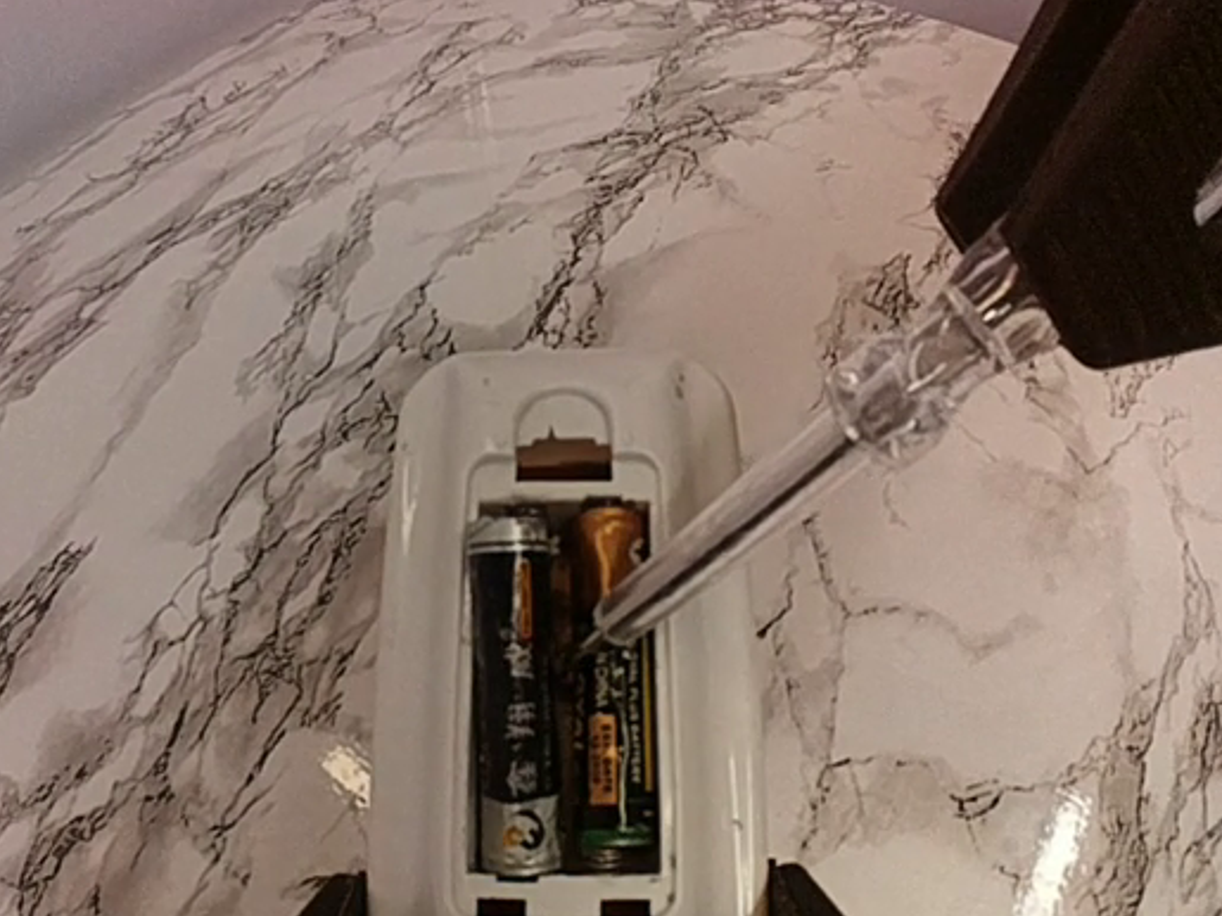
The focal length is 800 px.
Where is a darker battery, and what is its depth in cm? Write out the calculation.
Location: (506, 544)
Edge pixels: (508, 508), (521, 876)
Span in pixels = sqrt((521 - 508)^2 + (876 - 508)^2) = 368 px
Physical span: about 4.4 cm
Distance from the camera = focal length * physical span / span in pixels = 800 * 4.4 / 368 = 9.6 cm
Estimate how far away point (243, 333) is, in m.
0.280
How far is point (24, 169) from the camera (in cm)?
42.1
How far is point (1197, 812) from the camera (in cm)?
14.7
